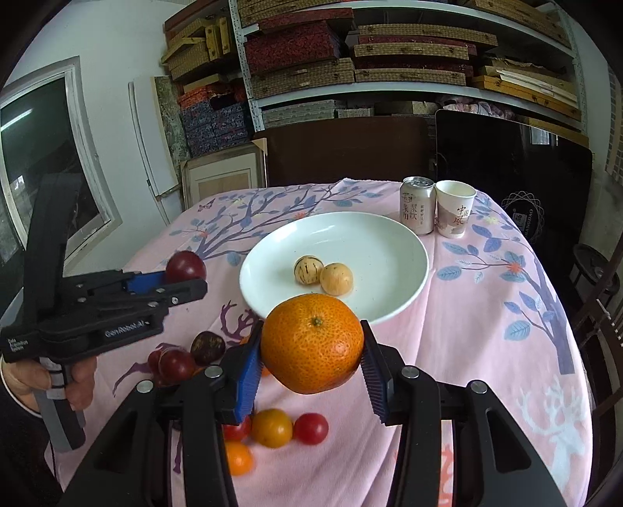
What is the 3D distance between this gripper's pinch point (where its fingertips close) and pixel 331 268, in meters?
0.167

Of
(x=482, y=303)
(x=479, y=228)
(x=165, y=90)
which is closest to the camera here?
(x=482, y=303)

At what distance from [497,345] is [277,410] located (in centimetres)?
23.1

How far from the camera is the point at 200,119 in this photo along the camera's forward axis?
4.020 ft

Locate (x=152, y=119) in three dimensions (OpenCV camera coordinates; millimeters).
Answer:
(-1010, -919, 1036)

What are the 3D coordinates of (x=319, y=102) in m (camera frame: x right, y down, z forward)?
(0.031, -0.821, 1.004)

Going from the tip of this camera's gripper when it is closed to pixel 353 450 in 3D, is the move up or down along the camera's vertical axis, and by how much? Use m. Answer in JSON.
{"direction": "down", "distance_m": 0.119}

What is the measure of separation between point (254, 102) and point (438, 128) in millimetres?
931

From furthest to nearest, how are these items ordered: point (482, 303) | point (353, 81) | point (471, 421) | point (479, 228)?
point (353, 81) → point (479, 228) → point (482, 303) → point (471, 421)

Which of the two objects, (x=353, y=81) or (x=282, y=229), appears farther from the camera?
(x=353, y=81)

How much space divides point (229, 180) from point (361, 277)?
1195mm

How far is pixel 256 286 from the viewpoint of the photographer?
31.9cm

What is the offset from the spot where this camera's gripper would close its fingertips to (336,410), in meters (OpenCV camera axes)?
(0.020, 0.096, 0.062)

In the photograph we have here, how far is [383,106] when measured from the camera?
3.297ft

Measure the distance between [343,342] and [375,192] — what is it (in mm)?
506

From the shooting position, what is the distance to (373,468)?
0.456 feet

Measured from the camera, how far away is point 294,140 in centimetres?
111.1

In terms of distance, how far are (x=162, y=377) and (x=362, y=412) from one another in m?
0.203

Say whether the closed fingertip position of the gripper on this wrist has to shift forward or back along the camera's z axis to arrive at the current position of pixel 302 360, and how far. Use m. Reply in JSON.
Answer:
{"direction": "back", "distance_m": 0.043}

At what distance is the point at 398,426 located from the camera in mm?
164

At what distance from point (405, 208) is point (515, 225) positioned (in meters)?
0.247

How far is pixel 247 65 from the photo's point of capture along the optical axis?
88.6 centimetres

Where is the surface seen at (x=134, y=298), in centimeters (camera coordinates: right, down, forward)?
(-11.4, 2.1, 12.1)

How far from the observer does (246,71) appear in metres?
0.919

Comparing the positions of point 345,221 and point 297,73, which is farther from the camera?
point 297,73

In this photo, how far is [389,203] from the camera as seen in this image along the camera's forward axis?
0.487 meters

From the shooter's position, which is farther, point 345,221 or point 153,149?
point 153,149
